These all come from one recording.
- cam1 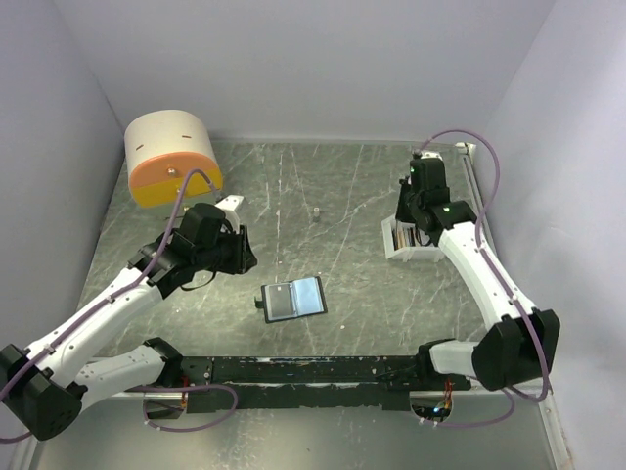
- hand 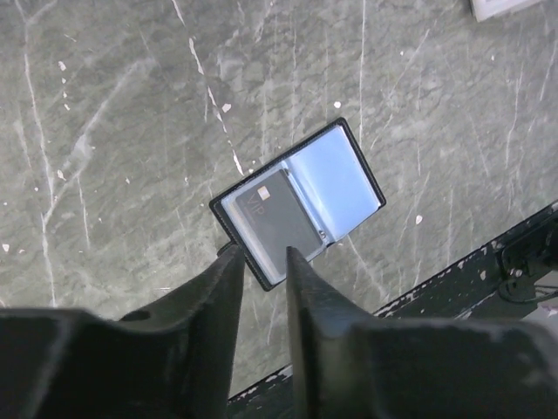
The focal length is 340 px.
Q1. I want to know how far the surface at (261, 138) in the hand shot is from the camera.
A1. approximately 318 mm

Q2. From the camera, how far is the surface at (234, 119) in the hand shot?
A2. approximately 308 mm

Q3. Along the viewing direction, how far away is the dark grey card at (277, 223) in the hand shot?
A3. approximately 320 mm

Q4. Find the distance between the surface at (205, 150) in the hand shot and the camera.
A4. approximately 301 mm

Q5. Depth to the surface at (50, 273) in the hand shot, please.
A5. approximately 268 mm

